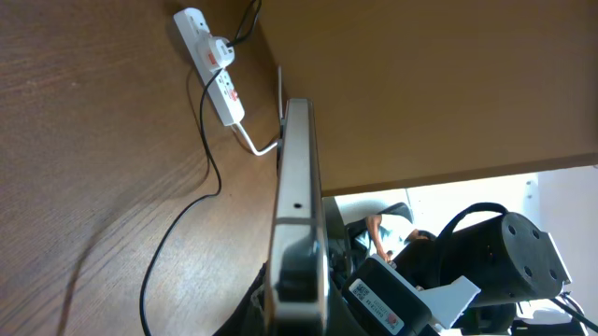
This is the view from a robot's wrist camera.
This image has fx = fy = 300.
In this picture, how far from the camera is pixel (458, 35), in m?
roughly 0.758 m

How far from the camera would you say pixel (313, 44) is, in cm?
roughly 85.6 cm

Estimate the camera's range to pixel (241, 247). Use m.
roughly 0.540 m

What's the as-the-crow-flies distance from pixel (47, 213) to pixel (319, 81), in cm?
roughly 75.3 cm

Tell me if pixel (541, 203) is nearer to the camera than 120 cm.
no

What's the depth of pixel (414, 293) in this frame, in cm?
roughly 15.6 cm

